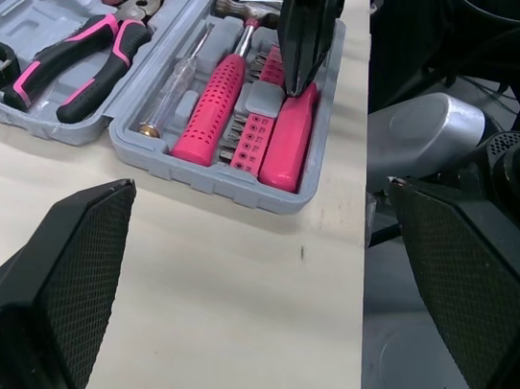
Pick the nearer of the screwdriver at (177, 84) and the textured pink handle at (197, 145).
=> It's the textured pink handle.
